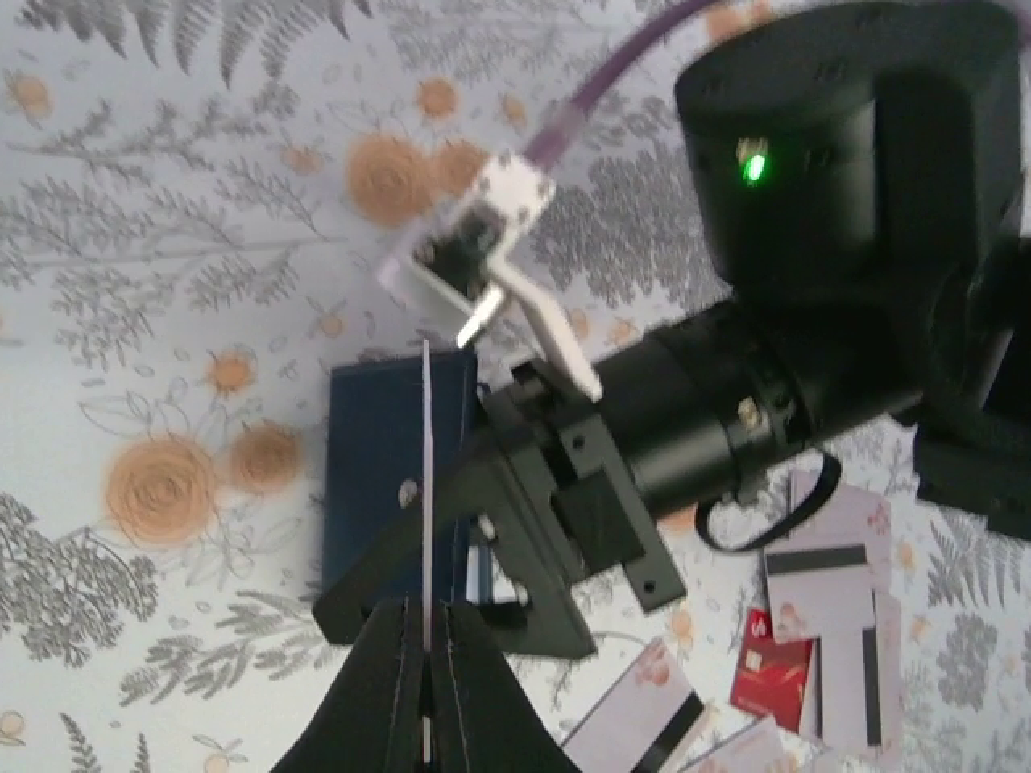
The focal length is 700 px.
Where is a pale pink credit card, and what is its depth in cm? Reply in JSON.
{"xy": [817, 575], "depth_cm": 40.0}
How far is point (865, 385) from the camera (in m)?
0.197
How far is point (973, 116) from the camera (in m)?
0.140
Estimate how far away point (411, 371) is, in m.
0.271
